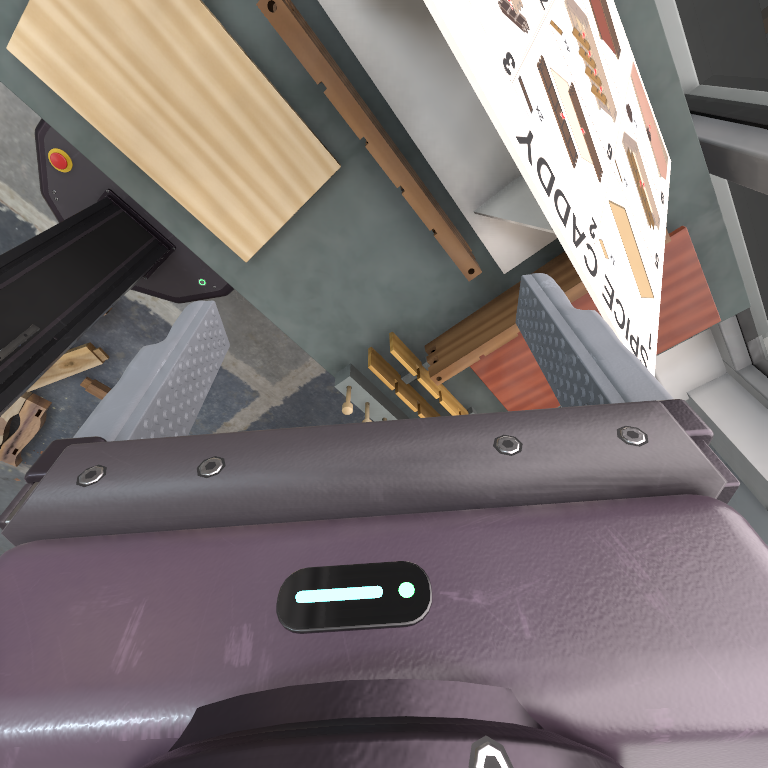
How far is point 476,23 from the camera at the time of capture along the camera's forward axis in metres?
0.19

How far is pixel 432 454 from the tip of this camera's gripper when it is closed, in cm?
9.9

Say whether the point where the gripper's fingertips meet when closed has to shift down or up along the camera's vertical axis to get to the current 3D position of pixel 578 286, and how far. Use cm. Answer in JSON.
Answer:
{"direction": "up", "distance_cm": 7.5}

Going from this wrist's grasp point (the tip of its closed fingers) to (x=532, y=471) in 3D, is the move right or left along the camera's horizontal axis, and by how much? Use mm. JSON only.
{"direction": "right", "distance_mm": 29}

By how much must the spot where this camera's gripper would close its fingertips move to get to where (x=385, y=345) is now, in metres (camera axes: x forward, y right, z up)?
(0.413, 0.008, 0.024)

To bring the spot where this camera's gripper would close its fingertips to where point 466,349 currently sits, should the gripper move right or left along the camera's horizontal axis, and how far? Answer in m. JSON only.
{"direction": "right", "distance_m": 0.103}

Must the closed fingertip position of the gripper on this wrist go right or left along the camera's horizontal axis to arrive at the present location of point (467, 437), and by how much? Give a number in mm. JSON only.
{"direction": "right", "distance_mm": 20}

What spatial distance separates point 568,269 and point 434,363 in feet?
0.60

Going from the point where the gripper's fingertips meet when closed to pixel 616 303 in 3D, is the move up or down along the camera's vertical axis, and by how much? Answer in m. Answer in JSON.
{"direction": "up", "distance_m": 0.022}

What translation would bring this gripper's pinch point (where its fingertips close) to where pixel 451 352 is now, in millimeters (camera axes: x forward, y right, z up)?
(361, 88, 11)

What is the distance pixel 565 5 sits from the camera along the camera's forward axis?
272 mm

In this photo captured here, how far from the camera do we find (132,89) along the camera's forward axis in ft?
1.27

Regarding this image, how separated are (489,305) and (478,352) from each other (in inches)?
2.88

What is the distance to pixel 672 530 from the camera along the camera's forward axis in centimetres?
5.7

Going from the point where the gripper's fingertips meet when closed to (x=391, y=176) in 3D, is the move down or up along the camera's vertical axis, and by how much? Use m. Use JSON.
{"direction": "up", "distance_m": 0.157}

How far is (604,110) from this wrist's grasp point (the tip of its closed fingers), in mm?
268

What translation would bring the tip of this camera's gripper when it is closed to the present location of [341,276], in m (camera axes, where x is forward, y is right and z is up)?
(0.352, -0.045, 0.101)

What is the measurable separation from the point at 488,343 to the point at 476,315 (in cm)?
6.2

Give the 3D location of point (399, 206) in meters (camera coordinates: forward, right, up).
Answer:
(0.465, 0.017, 0.192)

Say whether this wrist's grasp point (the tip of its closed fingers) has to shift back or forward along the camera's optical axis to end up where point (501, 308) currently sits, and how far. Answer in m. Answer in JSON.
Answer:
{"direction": "forward", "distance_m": 0.350}
